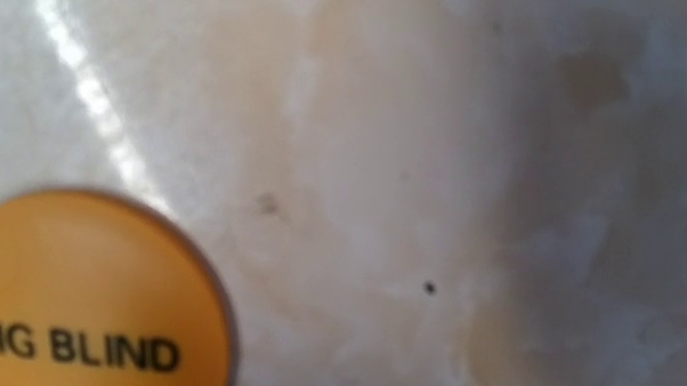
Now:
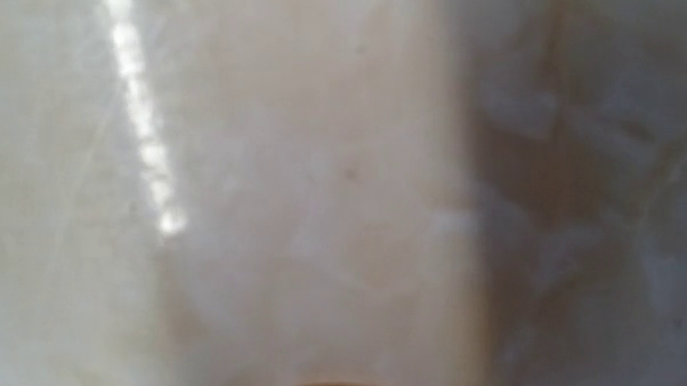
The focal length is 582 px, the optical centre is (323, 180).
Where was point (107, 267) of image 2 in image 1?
out of view
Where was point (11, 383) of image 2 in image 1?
out of view
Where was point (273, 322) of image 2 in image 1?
[34, 112]
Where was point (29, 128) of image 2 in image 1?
out of view
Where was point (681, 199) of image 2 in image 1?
out of view
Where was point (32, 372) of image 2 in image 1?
out of view
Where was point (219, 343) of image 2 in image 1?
out of view
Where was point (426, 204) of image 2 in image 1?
out of view
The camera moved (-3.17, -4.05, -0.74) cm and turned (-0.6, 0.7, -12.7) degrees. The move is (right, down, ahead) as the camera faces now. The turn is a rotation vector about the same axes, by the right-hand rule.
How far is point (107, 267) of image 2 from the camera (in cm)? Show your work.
Same point in image 1: out of view, so can't triangulate
Depth by eye ≈ 8.3 cm
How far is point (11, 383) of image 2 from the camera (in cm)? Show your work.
Same point in image 1: out of view, so can't triangulate
Depth by eye ≈ 8.9 cm
